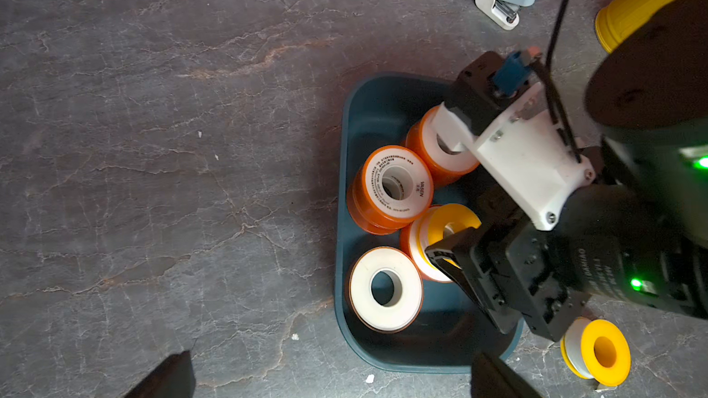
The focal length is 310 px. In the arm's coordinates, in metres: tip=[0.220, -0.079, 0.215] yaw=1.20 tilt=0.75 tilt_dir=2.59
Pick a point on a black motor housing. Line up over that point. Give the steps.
Black motor housing: at (596, 271)
Spot straight below the gripper: (293, 310)
Offset right in the image ≈ 0.140 m
Offset up in the image ≈ 0.027 m
Image right, in the arm's axes = (cos(yaw), sin(yaw)) = (cos(1.20), sin(1.20)) = (0.362, 0.932)
Image up, in the arm's axes = (-sin(yaw), cos(yaw)) = (-0.932, 0.362)
Move = offset right × image right + offset up × image up = 0.140 × (0.362, 0.932) + 0.027 × (-0.932, 0.362) = (0.026, 0.140) m
New position = tip + move = (0.220, -0.079) + (0.026, 0.140) = (0.246, 0.061) m
Length of the move = √(0.026² + 0.140²) = 0.142 m
Lined up already (within 0.02 m)? 0.142 ≥ 0.02, so no
